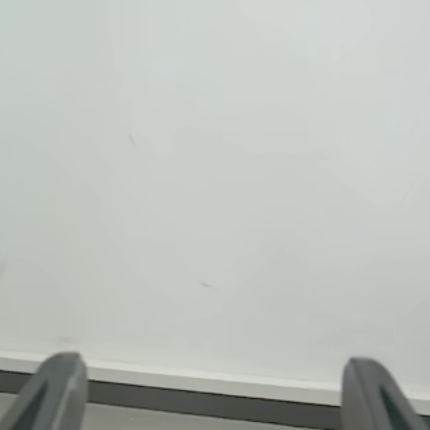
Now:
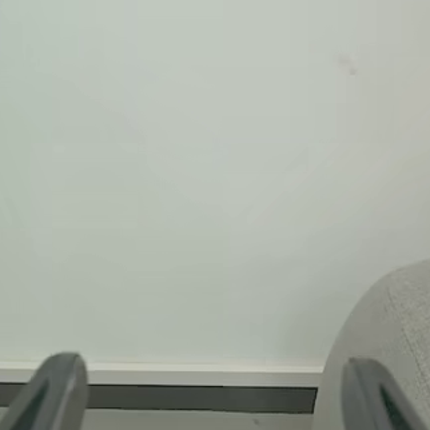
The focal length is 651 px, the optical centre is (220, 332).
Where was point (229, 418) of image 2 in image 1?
out of view
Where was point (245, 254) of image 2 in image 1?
[428, 276]
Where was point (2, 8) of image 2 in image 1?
[203, 24]
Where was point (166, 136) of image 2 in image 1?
[356, 152]
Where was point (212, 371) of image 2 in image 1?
hidden
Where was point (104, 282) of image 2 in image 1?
[278, 297]
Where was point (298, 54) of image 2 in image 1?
out of view
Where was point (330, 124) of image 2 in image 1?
out of view
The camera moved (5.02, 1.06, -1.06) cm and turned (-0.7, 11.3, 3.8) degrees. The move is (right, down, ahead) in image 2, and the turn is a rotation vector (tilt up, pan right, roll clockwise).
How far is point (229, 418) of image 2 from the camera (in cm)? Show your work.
Match in image 1: out of view, so can't triangulate
Depth by eye ≈ 85.0 cm
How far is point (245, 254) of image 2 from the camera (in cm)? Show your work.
Match in image 1: (428, 276)
Lens distortion: small
Corrected for the turn = (428, 276) rotated by (0.7, -11.3, -3.8) degrees = (289, 261)
Shift in x = 289 - 245 = 44 px
Pixels from centre = 289 - 220 = 69 px
Depth = (focal length · move right - pixels from centre · move ahead) / shift = (651 · 5.02 - 69 · (-1.06)) / 44 = (3268.02 - (-73.14)) / 44 = 3341.16 / 44 = 75.9 cm
